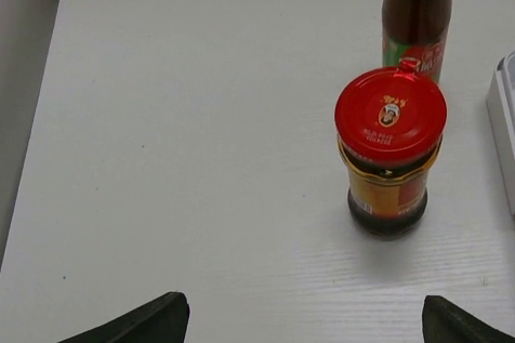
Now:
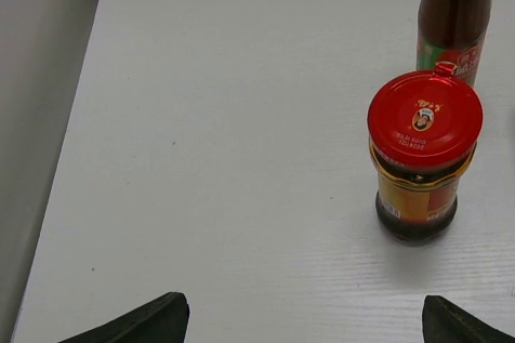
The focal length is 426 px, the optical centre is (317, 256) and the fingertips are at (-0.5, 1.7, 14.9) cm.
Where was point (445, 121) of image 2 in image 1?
[410, 116]
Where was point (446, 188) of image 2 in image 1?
[415, 182]
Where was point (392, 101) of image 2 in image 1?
[358, 97]
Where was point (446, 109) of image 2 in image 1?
[410, 104]
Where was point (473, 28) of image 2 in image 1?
[435, 25]
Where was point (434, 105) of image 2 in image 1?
[399, 101]
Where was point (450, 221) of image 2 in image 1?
[421, 214]
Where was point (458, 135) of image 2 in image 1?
[423, 130]
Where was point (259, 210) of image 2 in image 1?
[232, 211]
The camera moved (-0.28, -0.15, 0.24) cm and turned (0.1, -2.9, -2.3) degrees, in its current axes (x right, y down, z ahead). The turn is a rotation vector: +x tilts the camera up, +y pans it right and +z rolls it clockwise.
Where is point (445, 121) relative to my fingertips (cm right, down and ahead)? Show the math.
In image 1: (410, 116)
Lens distortion: small
Without the rotation = (410, 116) rotated by (-0.1, 2.9, 2.3) degrees = (438, 119)
Disparity in x = 438 − 445 = -7 px, too small to triangulate
Estimated depth ≈ 24.0 cm
Right of the camera = (x − centre x) × depth ÷ focal length = (445 − 317) × 24.0 ÷ 426 = 7.2 cm
Down from the camera = (y − centre y) × depth ÷ focal length = (121 − 256) × 24.0 ÷ 426 = -7.6 cm
From the fingertips = (right, down, depth) − fingertips = (7.2, -7.6, 24.0) − (-0.5, 1.7, 14.9) = (7.7, -9.3, 9.1) cm
Would the fingertips close on that exact spot? no
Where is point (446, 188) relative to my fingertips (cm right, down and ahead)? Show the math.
In image 1: (415, 182)
Lens distortion: small
Without the rotation = (415, 182) rotated by (-0.1, 2.9, 2.3) degrees = (441, 186)
Disparity in x = 441 − 446 = -5 px, too small to triangulate
Estimated depth ≈ 27.6 cm
Right of the camera = (x − centre x) × depth ÷ focal length = (446 − 317) × 27.6 ÷ 426 = 8.4 cm
Down from the camera = (y − centre y) × depth ÷ focal length = (188 − 256) × 27.6 ÷ 426 = -4.4 cm
From the fingertips = (right, down, depth) − fingertips = (8.4, -4.4, 27.6) − (-0.5, 1.7, 14.9) = (8.9, -6.1, 12.7) cm
Would the fingertips close on that exact spot? no
